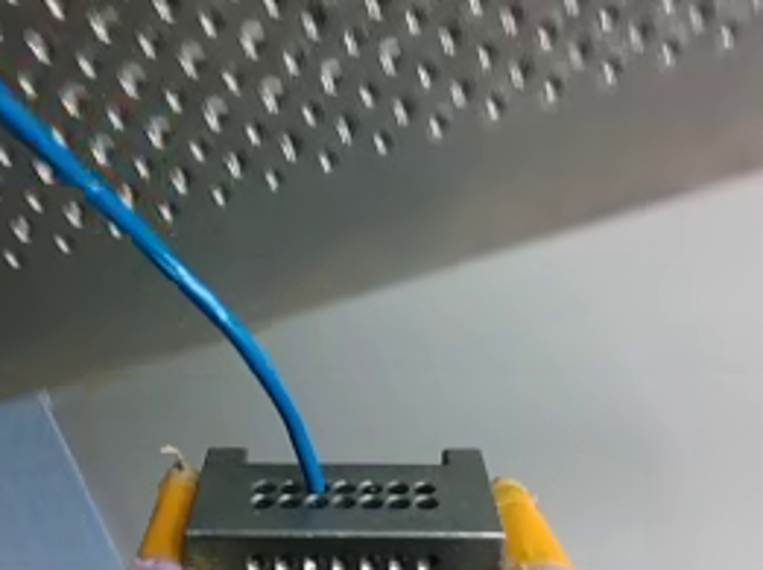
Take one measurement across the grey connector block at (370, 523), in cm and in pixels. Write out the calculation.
True span ≈ 4.0 cm
Edges: (188, 521), (501, 525)
Span in pixels = √((501 - 188)² + (525 - 521)²) = 313 px
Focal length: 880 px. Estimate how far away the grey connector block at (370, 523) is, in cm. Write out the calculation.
Depth = focal length × true span / span in pixels = 880 × 4.0 / 313 = 11.2 cm
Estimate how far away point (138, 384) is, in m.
0.559
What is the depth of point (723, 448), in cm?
68.0
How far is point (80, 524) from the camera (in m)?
0.576
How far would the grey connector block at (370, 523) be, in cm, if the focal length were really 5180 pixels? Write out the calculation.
Depth = focal length × true span / span in pixels = 5180 × 4.0 / 313 = 66.2 cm
